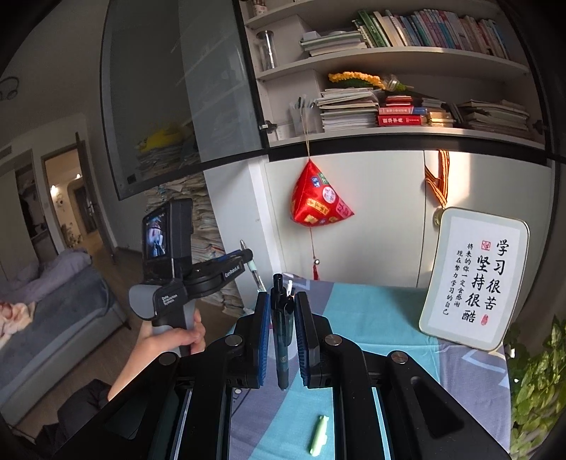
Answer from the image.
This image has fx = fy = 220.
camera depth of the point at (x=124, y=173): 0.343 m
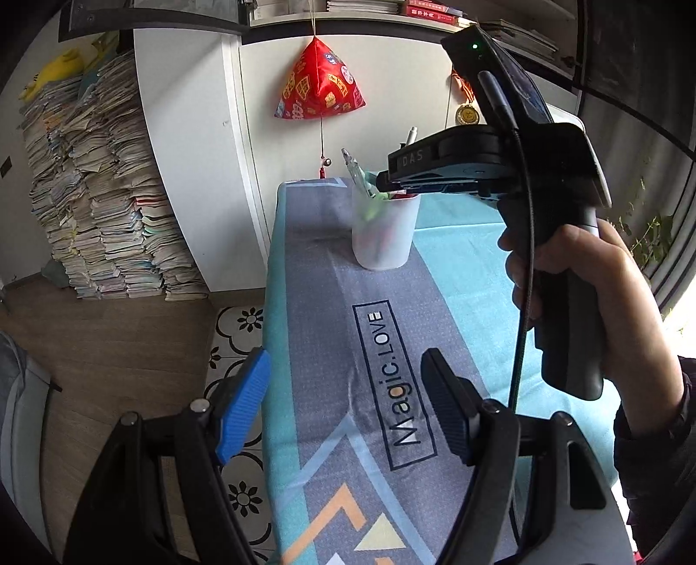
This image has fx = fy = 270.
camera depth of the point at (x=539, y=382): 0.202 m
